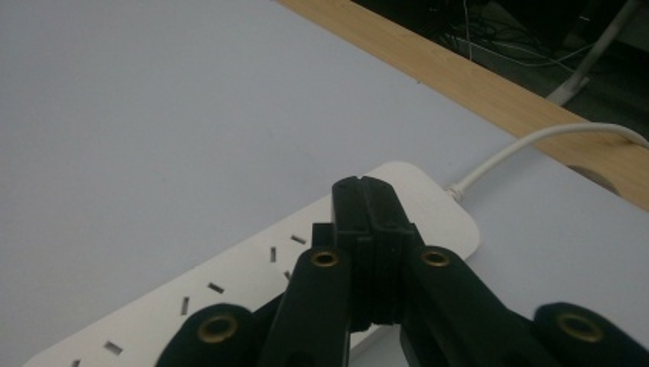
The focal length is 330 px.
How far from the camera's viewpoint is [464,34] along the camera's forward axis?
1.753 meters

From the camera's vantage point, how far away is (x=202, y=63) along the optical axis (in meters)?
0.295

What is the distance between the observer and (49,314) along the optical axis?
0.163m

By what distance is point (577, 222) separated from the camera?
0.691 feet

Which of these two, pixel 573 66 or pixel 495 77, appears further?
pixel 573 66

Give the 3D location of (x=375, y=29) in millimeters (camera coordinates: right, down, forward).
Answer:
(59, -174, 376)

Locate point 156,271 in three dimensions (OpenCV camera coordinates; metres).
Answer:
(-0.090, 0.048, 0.178)

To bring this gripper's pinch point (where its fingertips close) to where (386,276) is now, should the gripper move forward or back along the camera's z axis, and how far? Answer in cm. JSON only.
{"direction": "back", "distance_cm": 3.6}

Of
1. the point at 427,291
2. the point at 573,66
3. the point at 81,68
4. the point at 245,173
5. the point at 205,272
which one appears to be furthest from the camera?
the point at 573,66

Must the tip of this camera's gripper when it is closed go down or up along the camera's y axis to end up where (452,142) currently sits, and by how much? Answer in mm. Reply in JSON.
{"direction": "up", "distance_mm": 37}

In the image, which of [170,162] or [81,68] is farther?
[81,68]

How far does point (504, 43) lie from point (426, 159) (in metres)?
1.851

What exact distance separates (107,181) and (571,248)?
11.47 inches

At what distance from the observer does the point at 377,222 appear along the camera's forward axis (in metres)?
0.077

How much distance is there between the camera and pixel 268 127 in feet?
0.817

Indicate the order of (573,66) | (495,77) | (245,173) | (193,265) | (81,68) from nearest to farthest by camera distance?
(193,265)
(245,173)
(81,68)
(495,77)
(573,66)

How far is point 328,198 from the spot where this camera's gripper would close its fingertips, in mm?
63

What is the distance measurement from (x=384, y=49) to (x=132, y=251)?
300mm

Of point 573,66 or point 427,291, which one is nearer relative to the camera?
point 427,291

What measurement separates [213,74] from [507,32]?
197.7 cm

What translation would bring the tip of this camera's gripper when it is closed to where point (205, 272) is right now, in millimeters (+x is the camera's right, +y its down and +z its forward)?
(-61, 33, 35)

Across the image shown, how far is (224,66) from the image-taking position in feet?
0.962

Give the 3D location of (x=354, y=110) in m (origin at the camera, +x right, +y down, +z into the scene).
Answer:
(0.024, -0.058, 0.265)

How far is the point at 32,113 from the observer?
9.69 inches

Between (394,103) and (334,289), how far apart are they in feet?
0.763

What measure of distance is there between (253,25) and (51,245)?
263 millimetres

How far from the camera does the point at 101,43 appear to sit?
30.6 cm
